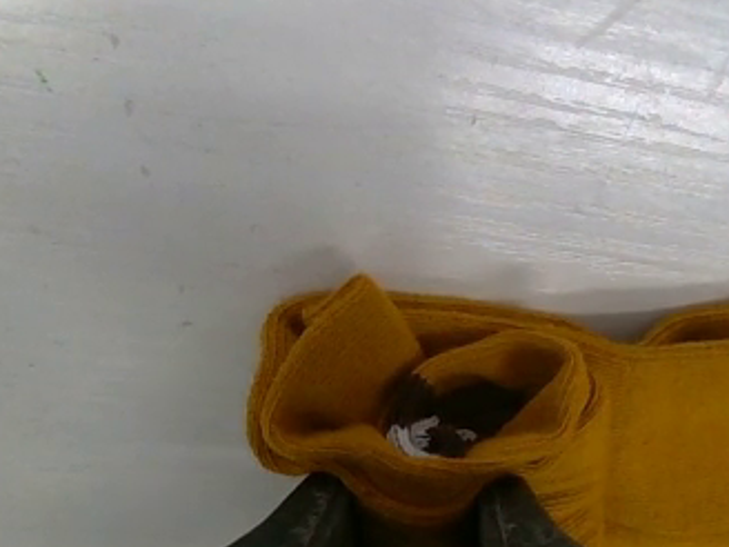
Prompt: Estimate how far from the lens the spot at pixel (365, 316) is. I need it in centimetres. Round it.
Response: 13 cm.

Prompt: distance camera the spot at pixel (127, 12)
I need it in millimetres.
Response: 113 mm.

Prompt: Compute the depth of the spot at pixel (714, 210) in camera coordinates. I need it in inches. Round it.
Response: 5 in.

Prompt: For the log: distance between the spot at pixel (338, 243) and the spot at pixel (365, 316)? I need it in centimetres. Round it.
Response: 1 cm.

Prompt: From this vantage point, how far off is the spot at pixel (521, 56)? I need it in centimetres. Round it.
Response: 12 cm.

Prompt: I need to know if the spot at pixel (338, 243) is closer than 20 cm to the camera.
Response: Yep.

